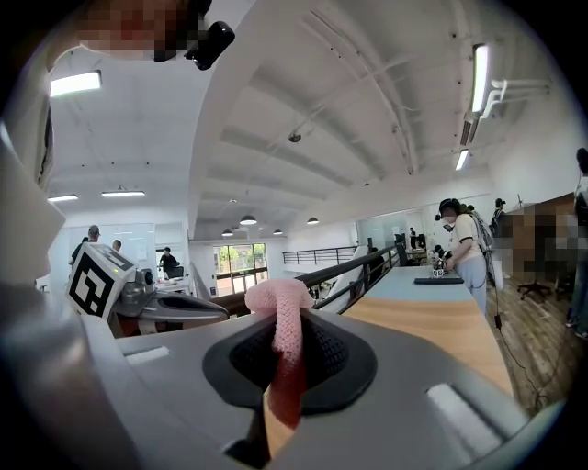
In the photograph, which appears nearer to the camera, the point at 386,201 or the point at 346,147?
the point at 346,147

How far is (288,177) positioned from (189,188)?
373.5 cm

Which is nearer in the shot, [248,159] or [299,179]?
[248,159]

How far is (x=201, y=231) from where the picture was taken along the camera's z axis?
6264 millimetres

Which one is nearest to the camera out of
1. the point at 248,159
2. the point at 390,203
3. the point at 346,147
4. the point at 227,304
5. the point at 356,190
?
the point at 227,304

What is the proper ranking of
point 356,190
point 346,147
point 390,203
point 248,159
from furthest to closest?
point 356,190
point 390,203
point 248,159
point 346,147

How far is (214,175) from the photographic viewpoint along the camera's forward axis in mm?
3758

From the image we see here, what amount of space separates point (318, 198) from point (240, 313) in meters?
6.629

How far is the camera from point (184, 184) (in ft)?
12.039

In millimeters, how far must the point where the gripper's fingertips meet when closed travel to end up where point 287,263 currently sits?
7997

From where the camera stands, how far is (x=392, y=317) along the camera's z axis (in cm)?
63.1

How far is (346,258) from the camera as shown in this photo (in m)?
6.570

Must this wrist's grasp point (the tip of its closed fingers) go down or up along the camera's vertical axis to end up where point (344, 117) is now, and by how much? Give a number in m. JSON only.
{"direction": "up", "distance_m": 2.602}

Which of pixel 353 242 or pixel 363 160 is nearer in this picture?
pixel 363 160

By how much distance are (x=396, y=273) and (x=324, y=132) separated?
10.235 feet

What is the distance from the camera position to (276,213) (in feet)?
24.743

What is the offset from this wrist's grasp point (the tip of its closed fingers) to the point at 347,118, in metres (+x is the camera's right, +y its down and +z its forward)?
(1.148, -2.604, 2.193)

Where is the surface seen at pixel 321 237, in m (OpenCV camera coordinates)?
(1.413, -0.062, 7.170)

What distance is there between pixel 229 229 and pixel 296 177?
4218mm

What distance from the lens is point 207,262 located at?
6.289m

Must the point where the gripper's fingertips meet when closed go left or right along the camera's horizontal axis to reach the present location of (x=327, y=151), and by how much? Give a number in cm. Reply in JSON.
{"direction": "right", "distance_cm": 97.2}

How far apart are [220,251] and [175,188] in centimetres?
384.4

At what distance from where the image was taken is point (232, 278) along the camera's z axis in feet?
22.340

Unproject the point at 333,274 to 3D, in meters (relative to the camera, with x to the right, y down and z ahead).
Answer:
(0.308, 0.275, 1.032)

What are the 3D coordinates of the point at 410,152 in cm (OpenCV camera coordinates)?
(324.3, -239.9, 282.7)

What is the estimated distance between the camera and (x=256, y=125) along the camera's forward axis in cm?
242.8

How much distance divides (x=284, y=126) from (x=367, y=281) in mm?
3332
